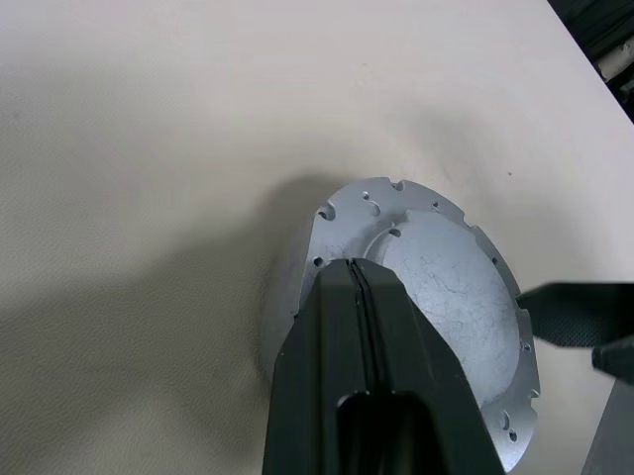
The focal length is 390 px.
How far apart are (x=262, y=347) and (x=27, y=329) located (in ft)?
0.20

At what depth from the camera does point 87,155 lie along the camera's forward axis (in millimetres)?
118

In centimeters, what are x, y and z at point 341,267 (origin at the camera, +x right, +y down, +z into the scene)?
(0.6, 0.7, 9.4)

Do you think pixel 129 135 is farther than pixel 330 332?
Yes

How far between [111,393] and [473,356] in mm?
98

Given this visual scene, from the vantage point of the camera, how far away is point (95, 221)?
0.11m

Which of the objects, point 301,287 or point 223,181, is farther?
point 223,181

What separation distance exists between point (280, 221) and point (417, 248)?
5.1 cm

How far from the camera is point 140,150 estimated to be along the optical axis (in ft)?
0.41

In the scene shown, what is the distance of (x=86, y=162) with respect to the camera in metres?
0.12

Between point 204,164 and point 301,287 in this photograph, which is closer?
point 301,287

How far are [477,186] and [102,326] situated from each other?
19.1 cm

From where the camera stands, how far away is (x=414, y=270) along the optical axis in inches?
4.46

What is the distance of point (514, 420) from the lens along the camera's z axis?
0.12 metres

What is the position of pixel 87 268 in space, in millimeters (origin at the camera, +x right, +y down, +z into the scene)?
(-63, 8, 107)

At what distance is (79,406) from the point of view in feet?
0.31

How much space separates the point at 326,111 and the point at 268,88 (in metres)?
0.03

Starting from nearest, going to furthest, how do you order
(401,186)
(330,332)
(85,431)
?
1. (330,332)
2. (85,431)
3. (401,186)

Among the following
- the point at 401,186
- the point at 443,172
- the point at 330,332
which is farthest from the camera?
the point at 443,172

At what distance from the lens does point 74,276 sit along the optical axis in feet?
0.34

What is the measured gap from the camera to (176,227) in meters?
0.12

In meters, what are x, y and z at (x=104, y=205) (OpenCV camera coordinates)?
(-0.063, -0.010, 0.115)

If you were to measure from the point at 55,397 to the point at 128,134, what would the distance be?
0.08 meters
